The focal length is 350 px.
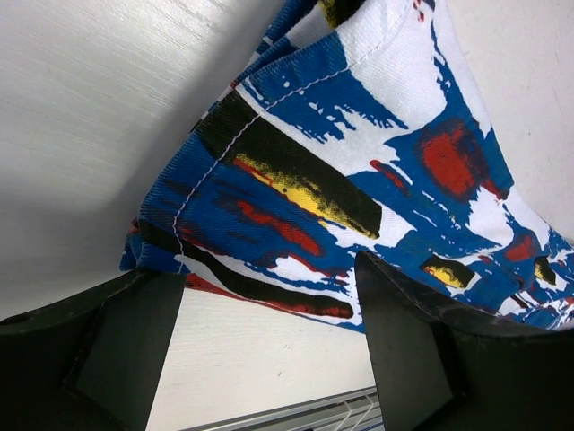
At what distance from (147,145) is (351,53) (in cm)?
7.5

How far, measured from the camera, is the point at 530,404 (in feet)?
0.162

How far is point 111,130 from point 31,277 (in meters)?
0.062

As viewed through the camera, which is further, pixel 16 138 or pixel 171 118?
pixel 171 118

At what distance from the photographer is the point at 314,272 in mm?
196

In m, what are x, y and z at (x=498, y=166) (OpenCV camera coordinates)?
(0.152, -0.037, 0.244)

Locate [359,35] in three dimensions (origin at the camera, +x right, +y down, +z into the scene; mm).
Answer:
(25, -58, 111)

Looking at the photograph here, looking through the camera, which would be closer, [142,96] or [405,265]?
[142,96]

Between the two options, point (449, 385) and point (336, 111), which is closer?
point (449, 385)

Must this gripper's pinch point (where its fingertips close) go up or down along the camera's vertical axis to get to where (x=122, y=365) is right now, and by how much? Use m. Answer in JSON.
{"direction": "down", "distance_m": 0.023}

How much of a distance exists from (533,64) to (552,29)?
1.9 centimetres

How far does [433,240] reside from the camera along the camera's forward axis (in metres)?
0.254

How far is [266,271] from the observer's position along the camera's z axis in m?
0.175

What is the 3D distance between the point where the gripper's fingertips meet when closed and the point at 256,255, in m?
0.017

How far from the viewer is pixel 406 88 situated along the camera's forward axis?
0.139m

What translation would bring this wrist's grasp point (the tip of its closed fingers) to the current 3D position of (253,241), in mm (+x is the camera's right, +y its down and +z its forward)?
(-7, -6, 10)

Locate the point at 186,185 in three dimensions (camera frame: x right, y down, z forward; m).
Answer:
(-0.034, -0.012, 0.126)

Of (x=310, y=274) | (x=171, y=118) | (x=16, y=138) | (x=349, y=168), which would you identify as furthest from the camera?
(x=310, y=274)

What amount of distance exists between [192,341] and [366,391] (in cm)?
29.4

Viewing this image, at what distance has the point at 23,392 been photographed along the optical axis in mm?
62

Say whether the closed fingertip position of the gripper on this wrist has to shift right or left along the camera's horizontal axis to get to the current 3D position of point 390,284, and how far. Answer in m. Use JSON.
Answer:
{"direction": "right", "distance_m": 0.037}

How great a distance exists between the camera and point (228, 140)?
0.123 metres

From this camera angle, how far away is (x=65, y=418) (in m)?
0.075

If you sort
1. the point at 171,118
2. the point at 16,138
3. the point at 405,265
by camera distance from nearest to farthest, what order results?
the point at 16,138
the point at 171,118
the point at 405,265

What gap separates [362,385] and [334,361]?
0.112 metres

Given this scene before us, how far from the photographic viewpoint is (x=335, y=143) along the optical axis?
5.94 inches

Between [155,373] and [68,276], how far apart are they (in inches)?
2.00
